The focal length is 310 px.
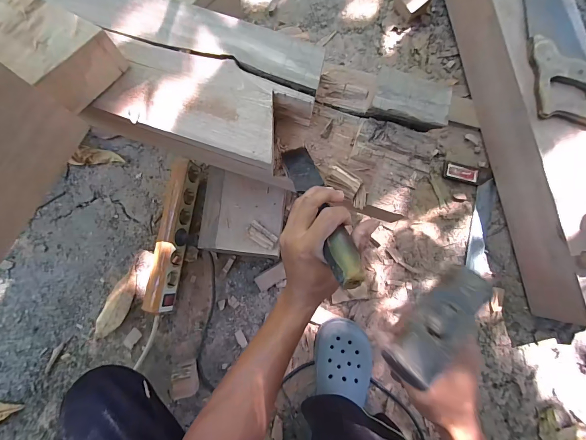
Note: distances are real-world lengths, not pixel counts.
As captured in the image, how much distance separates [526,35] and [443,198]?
1.156 feet

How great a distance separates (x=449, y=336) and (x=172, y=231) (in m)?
0.567

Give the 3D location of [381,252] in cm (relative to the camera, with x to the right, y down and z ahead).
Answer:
(20.1, 7.4, 69.4)

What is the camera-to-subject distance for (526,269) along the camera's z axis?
653 mm

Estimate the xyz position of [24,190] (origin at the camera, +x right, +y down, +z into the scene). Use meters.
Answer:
(-0.295, -0.032, 0.337)

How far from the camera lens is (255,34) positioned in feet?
1.333

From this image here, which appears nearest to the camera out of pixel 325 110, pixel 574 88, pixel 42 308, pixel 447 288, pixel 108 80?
pixel 447 288

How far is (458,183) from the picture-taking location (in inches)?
28.57

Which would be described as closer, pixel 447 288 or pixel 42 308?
pixel 447 288

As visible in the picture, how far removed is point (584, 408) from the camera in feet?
2.102

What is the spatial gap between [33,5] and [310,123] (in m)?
0.349

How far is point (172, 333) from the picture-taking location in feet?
2.189

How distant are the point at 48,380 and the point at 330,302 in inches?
24.40

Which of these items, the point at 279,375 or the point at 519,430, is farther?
the point at 519,430

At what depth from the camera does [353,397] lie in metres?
0.561

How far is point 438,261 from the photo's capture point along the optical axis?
690 millimetres

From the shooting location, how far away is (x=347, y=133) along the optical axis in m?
0.466

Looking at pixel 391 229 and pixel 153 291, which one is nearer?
pixel 153 291

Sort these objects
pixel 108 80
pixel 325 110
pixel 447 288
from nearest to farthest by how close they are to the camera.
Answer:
pixel 447 288, pixel 108 80, pixel 325 110

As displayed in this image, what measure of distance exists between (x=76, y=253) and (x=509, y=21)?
104.2cm

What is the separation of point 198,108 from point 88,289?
0.524m

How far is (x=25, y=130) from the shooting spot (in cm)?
30.9

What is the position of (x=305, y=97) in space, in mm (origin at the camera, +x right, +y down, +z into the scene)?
(16, -159, 399)
